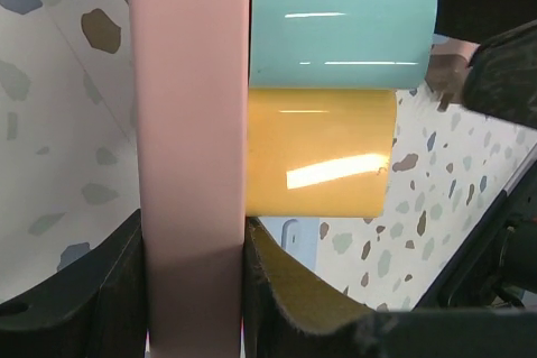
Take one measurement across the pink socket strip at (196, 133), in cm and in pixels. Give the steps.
True size: about 2.5 cm
Edges: (138, 133), (244, 133)
Size in the image = 244 - 138 = 106 px
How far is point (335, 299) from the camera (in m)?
0.077
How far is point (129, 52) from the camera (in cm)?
18.5
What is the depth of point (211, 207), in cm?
10.9
